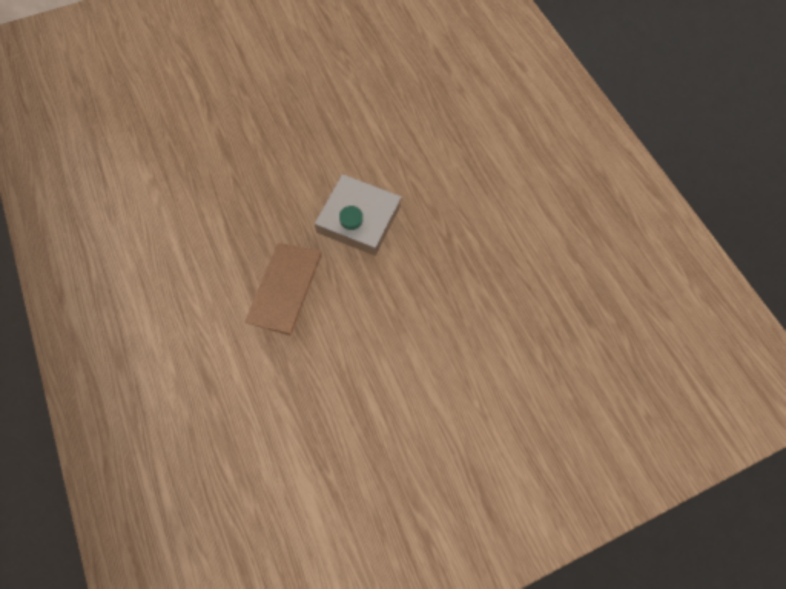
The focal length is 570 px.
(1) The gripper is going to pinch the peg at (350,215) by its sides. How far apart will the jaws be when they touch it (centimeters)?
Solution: 3.8 centimetres.
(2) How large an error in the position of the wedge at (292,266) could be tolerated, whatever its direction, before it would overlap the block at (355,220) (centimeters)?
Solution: 3.2 centimetres.
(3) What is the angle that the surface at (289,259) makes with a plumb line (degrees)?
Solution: 80°.
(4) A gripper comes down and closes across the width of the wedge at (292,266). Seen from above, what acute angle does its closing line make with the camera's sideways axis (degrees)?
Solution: 14°.
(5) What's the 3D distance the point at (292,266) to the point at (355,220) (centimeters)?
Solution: 12.2 centimetres.
